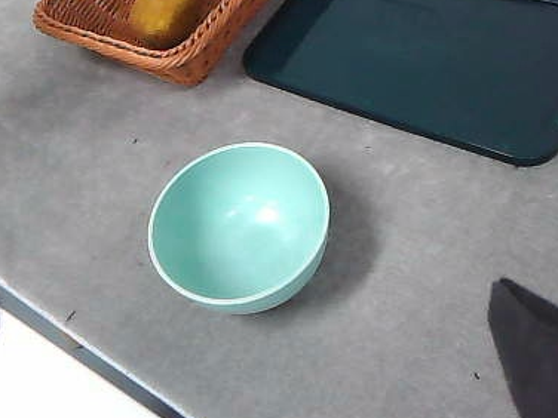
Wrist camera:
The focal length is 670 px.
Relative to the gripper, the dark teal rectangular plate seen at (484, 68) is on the right.
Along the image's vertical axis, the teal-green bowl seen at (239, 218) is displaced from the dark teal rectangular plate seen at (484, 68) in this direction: down.
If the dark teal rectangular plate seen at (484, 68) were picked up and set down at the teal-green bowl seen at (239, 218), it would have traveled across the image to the left.
